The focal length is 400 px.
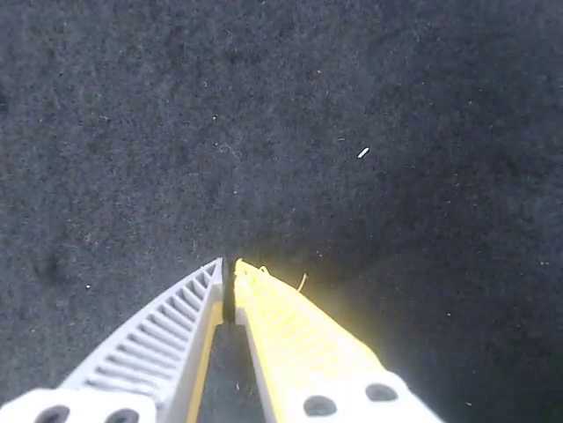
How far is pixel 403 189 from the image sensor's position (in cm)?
13.3

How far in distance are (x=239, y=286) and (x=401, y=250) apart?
0.181 feet

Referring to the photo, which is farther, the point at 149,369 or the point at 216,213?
the point at 216,213

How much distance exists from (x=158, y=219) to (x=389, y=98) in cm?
8.9

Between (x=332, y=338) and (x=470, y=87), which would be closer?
(x=332, y=338)

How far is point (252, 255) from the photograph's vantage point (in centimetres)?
13.6

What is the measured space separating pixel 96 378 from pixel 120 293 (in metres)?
0.063

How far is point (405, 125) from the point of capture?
135 mm

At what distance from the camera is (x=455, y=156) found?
0.133 metres

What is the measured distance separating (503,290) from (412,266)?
2.9 cm

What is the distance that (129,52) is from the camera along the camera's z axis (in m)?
0.145

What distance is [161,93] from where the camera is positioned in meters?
0.143

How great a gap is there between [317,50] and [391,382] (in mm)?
107

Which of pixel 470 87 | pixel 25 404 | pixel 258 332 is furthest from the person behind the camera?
pixel 470 87

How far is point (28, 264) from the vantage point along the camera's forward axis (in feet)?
0.470

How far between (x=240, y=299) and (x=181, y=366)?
31 millimetres

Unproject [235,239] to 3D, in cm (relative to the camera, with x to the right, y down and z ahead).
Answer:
(-1.2, 1.1, 13.7)

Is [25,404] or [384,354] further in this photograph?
[384,354]

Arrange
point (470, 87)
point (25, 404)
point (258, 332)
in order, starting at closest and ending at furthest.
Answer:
point (25, 404) → point (258, 332) → point (470, 87)

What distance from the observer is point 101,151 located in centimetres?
14.4

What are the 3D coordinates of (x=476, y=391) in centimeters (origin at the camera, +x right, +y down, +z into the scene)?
(6.5, 5.9, 12.8)

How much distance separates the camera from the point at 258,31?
5.56 inches

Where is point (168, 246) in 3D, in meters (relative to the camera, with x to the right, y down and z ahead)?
(-0.036, 0.014, 0.139)
